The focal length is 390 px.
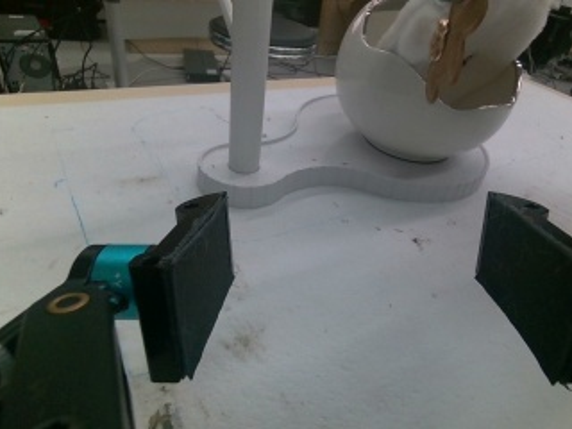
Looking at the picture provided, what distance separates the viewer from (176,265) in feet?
0.243

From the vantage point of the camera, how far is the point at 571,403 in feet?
0.526

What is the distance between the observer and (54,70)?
1404 millimetres

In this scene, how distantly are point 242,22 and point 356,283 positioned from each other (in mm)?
150

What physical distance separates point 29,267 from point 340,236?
6.23 inches

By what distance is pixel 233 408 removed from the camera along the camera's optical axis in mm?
148

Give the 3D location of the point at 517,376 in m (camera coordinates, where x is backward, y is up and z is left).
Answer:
(-0.169, -0.075, -0.107)

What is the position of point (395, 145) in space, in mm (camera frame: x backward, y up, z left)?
(-272, 49, -79)

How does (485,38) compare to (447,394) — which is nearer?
(447,394)

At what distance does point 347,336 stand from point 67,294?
133mm

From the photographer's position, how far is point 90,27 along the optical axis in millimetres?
2262

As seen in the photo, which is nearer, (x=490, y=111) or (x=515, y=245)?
(x=515, y=245)

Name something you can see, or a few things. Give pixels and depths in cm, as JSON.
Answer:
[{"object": "post", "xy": [247, 88], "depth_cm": 22.4}, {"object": "bowl", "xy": [426, 108], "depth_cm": 23.9}]

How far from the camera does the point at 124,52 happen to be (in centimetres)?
162.3

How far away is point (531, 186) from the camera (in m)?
0.314

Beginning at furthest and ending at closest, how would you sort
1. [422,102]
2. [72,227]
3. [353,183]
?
[353,183]
[422,102]
[72,227]

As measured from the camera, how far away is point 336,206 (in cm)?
25.8

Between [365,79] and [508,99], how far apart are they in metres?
0.111
